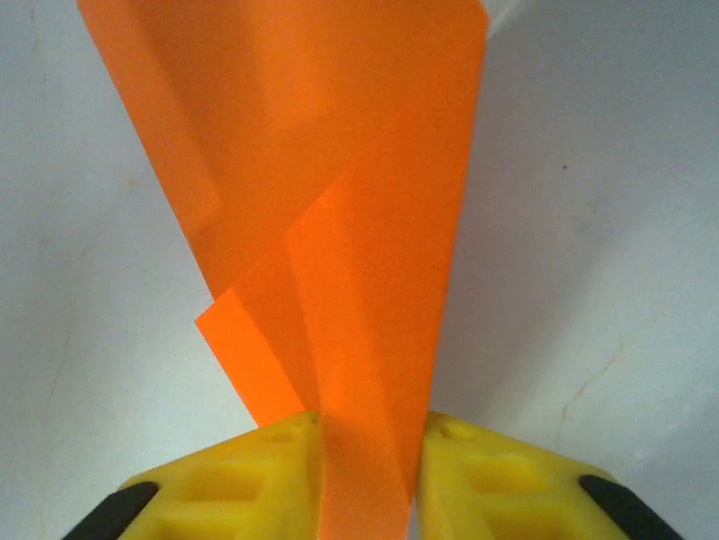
how far away is the surface at (x=96, y=434) from the camera in this shot
Give it in mm. Reply in plain English.
=> Its depth is about 138 mm.
Work out how much farther the surface at (x=92, y=294) lies from the camera than the surface at (x=455, y=322) does. Give it in mm. Reply in plain English.
=> Approximately 32 mm.
Where along the depth axis is the surface at (x=184, y=194), counting from the camera, in mm? Reply in plain English.
=> I'd estimate 128 mm.
Depth reading at the surface at (x=628, y=477), in mm? Reply in plain English.
=> Somewhere near 96 mm.
Is the surface at (x=117, y=422) more distant from the camera than 60 mm?
=> Yes.
From this vantage point, how far off is the surface at (x=27, y=366), in mm? Reply in plain English.
=> The depth is 146 mm.
